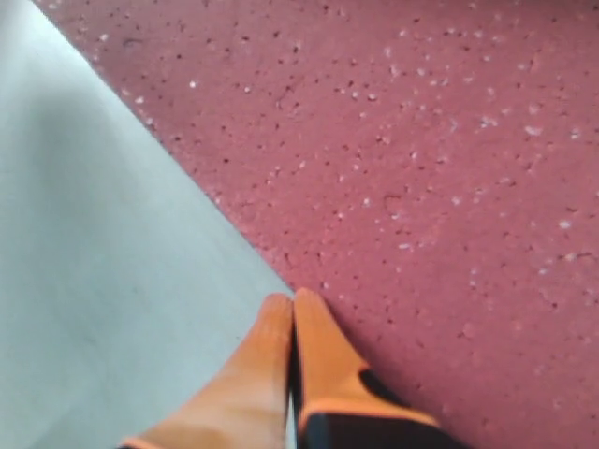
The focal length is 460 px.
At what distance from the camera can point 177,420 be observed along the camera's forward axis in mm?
64

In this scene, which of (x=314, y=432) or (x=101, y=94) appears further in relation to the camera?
(x=101, y=94)

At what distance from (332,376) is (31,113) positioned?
17.6cm

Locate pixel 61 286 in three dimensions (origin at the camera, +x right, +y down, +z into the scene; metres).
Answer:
(-0.093, 0.032, 0.182)

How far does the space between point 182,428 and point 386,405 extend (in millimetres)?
30

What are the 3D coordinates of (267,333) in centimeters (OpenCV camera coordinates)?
(-0.6, 2.6, 9.2)

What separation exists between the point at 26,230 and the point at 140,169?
5.3cm

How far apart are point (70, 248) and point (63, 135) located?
0.05 metres

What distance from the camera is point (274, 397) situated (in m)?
0.07

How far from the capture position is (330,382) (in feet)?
0.25

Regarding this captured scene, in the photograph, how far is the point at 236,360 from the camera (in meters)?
0.08

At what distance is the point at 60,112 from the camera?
19.1 centimetres

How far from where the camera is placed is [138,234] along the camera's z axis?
18.0cm

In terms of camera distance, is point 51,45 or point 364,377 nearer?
point 364,377

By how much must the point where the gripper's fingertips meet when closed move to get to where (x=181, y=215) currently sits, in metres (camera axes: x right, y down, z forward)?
(-0.045, -0.028, 0.059)

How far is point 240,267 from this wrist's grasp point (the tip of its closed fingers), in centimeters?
5.8

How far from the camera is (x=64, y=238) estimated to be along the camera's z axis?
184 mm

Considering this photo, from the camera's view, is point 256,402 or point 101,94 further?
point 101,94

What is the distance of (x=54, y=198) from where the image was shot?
0.613 feet

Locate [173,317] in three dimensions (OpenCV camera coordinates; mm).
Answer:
(-47, 43, 175)

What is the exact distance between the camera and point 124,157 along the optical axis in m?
0.18

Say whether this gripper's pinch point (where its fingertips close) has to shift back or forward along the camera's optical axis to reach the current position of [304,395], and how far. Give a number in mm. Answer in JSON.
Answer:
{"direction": "back", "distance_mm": 46}

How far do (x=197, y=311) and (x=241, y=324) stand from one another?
0.02m

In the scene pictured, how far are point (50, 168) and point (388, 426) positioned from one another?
17.4 cm

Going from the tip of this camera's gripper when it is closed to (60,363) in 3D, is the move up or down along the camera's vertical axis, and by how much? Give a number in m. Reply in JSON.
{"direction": "down", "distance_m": 0.029}
